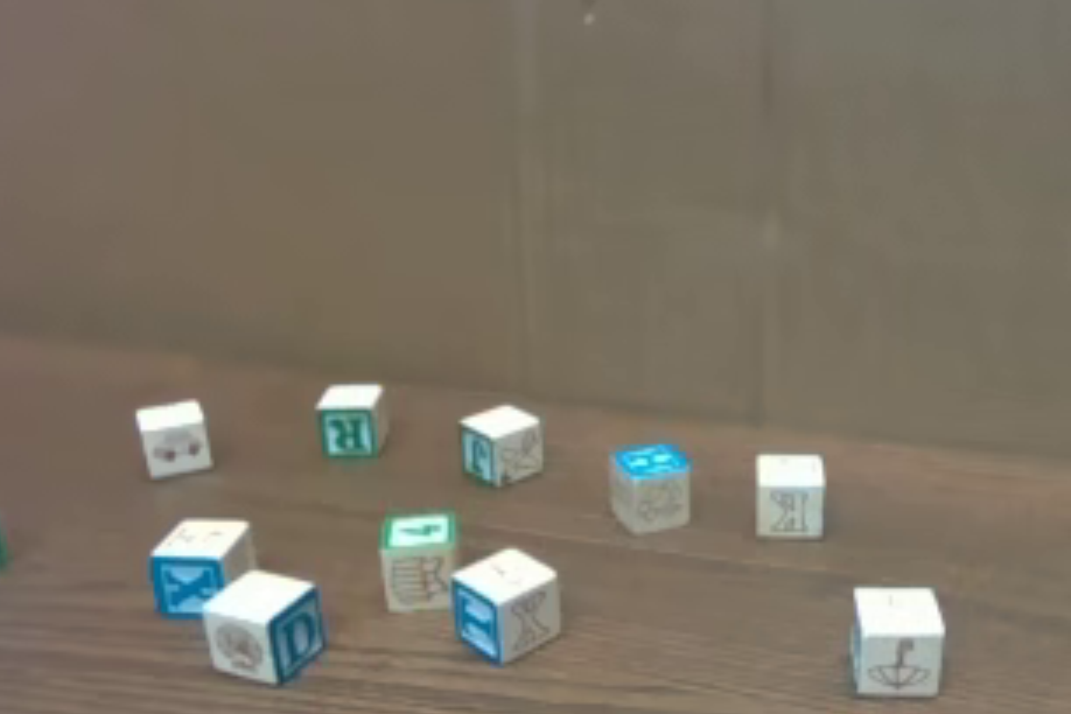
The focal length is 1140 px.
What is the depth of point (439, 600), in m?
0.48
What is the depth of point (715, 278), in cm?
63.9
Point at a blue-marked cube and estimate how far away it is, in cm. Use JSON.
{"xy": [204, 558], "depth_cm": 46.0}
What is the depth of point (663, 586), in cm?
49.7
